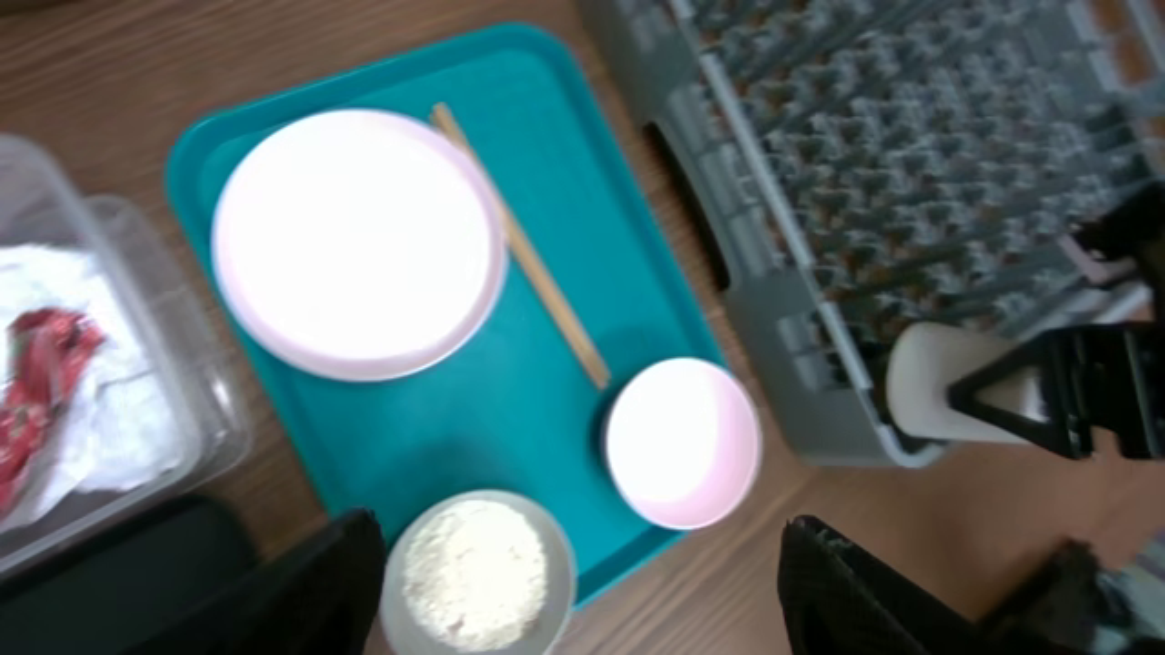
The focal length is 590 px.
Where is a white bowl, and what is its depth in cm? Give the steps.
Pixel: (357, 239)
Edges: (212, 244), (505, 244)
Size in pixels = 505 − 212 = 293 px
Real size ≈ 18.9 cm
Distance = focal length × real size ÷ size in pixels = 590 × 18.9 ÷ 293 = 38.1 cm
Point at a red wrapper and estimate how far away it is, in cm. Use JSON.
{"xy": [55, 335], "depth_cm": 33.1}
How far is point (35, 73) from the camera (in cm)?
37.1
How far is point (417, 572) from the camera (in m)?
0.392
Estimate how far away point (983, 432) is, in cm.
37.5
